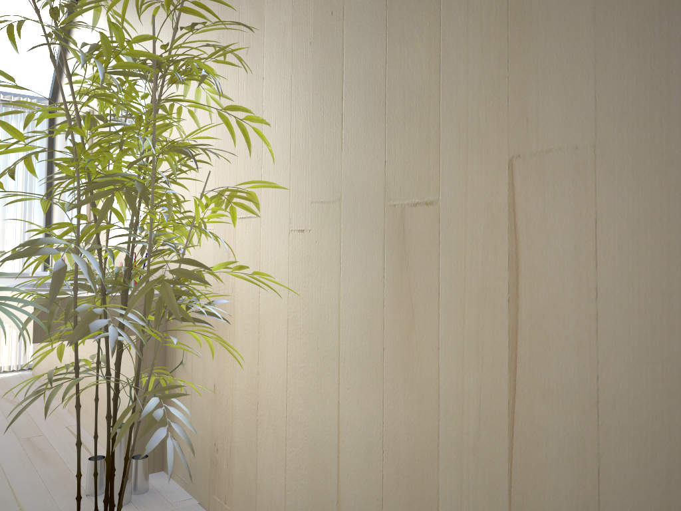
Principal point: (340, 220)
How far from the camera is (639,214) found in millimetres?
947

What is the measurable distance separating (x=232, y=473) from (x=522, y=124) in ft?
5.18

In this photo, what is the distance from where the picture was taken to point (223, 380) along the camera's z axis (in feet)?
6.99

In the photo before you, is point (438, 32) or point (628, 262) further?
point (438, 32)

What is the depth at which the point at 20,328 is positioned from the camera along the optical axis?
3.98 ft

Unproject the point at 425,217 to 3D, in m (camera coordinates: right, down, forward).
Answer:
(0.19, -0.01, 1.34)

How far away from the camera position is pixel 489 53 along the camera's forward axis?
47.5 inches

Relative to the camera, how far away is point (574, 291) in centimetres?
103

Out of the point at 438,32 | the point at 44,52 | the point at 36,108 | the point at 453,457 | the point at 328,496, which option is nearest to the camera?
the point at 453,457

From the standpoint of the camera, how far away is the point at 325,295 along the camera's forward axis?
164 centimetres

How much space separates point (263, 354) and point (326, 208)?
22.6 inches

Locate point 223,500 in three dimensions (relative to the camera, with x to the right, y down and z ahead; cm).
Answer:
(-41, 100, 209)

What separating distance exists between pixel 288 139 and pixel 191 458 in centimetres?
137

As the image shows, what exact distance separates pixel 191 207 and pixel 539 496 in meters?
1.75

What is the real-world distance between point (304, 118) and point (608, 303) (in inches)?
41.3

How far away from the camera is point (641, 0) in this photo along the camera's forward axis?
96 centimetres

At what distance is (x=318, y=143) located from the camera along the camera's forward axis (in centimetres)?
169

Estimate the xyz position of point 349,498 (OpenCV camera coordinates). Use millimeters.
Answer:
(23, 717, 1519)

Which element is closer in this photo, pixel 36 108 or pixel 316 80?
pixel 316 80

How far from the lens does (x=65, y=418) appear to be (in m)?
3.32

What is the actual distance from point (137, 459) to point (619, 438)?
201cm

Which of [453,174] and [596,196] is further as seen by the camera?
[453,174]

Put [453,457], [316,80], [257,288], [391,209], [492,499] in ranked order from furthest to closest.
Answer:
[257,288]
[316,80]
[391,209]
[453,457]
[492,499]
